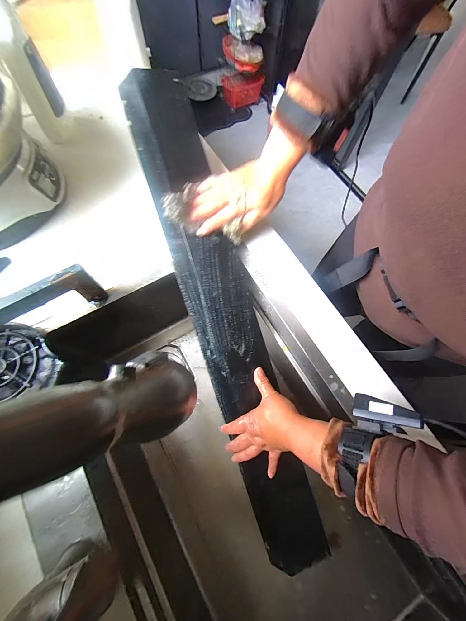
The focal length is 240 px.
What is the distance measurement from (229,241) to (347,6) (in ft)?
0.928

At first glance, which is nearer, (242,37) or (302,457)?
(302,457)

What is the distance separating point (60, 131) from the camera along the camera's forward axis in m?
0.497

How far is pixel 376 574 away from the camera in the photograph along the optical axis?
449 millimetres

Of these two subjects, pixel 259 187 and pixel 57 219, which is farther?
pixel 57 219

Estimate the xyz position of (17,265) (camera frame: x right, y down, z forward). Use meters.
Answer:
(-0.376, -0.079, 0.424)

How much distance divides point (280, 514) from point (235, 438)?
0.593 feet

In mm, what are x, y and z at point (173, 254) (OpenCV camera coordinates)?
(-101, -95, 417)

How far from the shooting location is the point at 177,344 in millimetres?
587

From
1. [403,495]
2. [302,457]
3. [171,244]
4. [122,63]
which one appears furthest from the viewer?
[122,63]

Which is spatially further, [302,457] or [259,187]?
[259,187]

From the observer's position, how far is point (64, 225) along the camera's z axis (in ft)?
1.513

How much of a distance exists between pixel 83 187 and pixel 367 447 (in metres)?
0.643

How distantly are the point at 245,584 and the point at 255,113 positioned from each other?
2257 mm

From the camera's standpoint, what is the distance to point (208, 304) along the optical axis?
0.403 metres

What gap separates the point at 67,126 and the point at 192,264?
42.0cm

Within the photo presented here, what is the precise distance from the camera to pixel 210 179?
1.309 feet

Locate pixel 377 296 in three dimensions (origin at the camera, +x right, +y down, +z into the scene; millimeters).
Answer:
(219, -22, 369)

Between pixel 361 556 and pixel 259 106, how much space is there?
2.287 m

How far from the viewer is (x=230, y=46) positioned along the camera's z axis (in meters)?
1.439

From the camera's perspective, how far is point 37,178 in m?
0.408

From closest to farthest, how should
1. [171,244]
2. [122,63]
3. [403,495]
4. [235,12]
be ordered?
[403,495] < [171,244] < [122,63] < [235,12]

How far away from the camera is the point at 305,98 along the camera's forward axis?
296mm
